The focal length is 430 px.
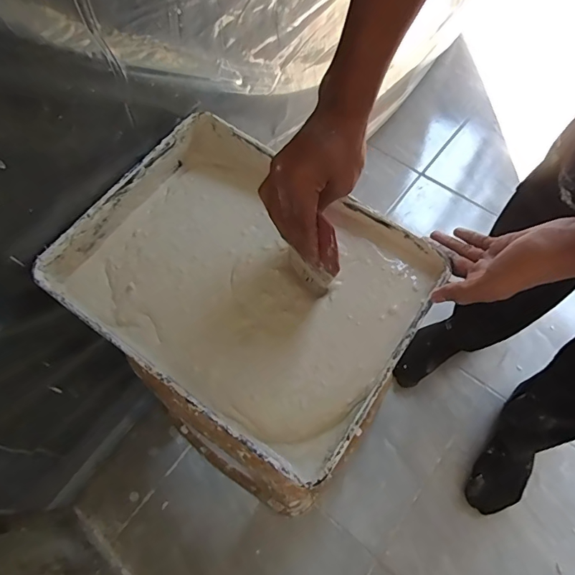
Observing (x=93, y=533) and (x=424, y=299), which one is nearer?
(x=424, y=299)

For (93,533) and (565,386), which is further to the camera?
(93,533)

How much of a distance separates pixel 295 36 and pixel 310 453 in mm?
543

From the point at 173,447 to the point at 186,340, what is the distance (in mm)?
509

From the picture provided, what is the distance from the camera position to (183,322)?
450 mm

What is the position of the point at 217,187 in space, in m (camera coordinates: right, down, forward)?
(-0.087, -0.124, 0.532)

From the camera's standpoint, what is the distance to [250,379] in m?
0.419

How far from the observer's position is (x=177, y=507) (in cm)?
81.2

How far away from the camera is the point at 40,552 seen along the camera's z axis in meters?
0.617

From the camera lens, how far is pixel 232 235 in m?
0.500

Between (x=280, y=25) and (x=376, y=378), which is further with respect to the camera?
(x=280, y=25)

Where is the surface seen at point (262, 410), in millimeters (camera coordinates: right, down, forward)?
(-23, 115, 402)

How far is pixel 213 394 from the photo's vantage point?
1.352 ft

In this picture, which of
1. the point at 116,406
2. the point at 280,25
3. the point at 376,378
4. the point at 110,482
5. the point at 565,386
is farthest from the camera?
the point at 110,482

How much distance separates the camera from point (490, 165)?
1082 millimetres

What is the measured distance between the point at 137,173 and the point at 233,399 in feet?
0.904

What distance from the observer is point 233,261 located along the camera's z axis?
1.585 ft

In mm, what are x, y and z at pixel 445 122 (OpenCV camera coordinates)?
(443, -461, 1200)

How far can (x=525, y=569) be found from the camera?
747mm

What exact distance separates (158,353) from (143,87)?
0.263 metres

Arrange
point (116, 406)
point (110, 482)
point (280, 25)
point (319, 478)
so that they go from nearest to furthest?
point (319, 478) → point (280, 25) → point (116, 406) → point (110, 482)

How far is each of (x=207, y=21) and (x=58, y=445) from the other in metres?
0.620

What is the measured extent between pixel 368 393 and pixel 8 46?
397mm
